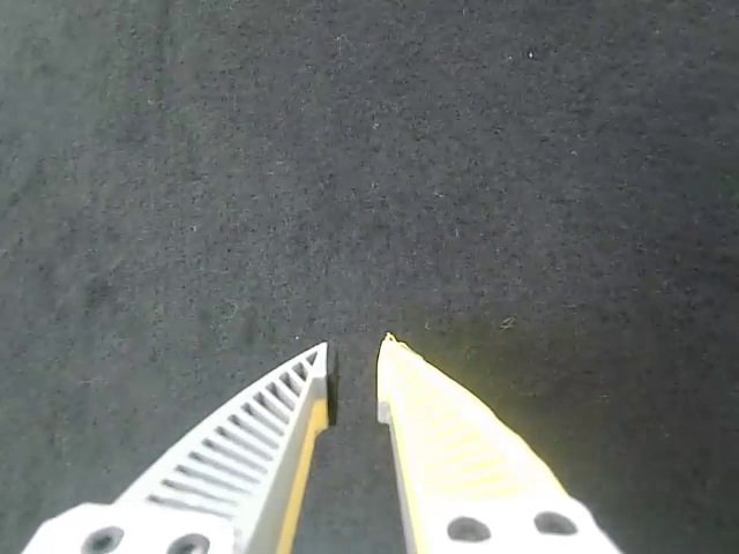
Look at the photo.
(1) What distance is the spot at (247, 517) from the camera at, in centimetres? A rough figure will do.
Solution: About 8 cm
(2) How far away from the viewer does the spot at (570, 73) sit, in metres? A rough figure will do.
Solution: About 0.18 m
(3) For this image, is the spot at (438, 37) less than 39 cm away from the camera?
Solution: Yes
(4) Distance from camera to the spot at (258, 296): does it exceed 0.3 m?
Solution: No
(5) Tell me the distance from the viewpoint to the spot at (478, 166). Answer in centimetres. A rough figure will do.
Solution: About 18 cm
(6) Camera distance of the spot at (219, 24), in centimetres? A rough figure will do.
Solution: About 21 cm
